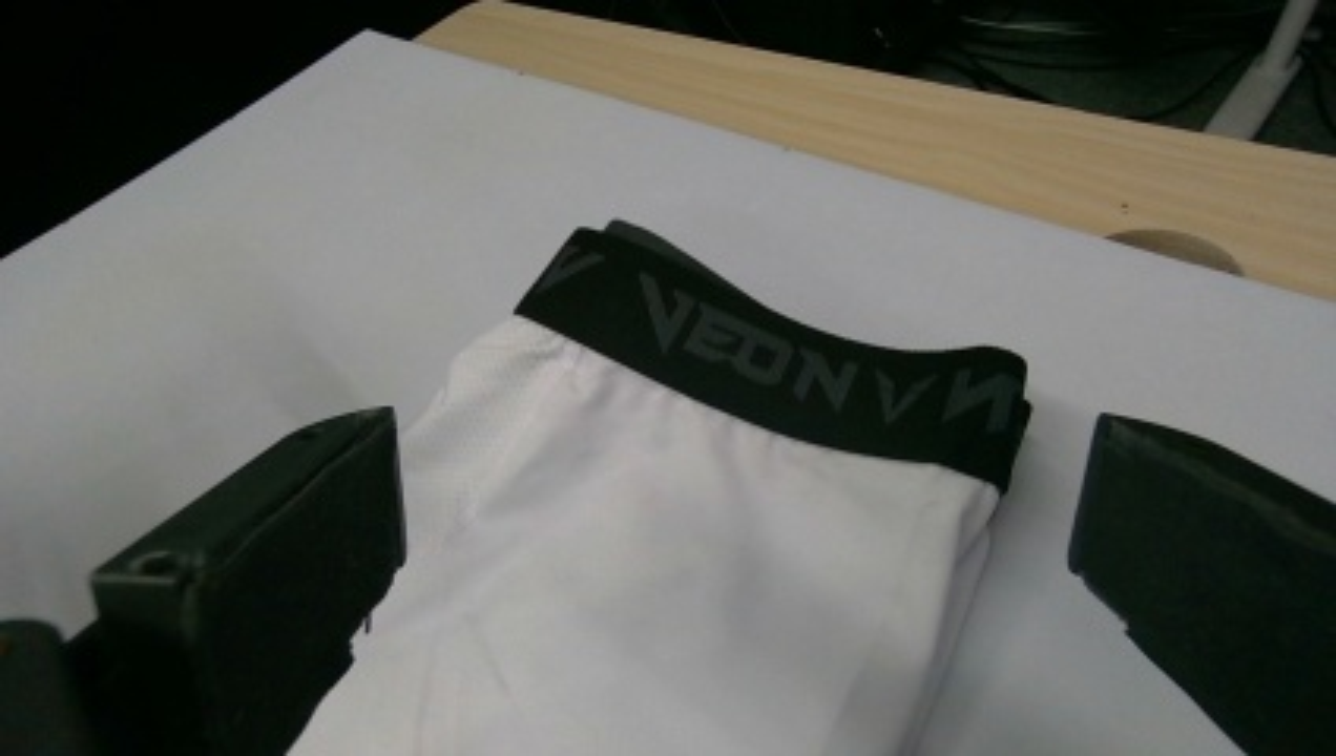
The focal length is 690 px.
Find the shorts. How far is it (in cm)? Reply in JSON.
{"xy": [707, 480], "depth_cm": 19.2}
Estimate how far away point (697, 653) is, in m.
0.177
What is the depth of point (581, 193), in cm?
32.2
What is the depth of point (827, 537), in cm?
17.6
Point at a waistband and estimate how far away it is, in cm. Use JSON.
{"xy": [931, 407], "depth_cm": 17.3}
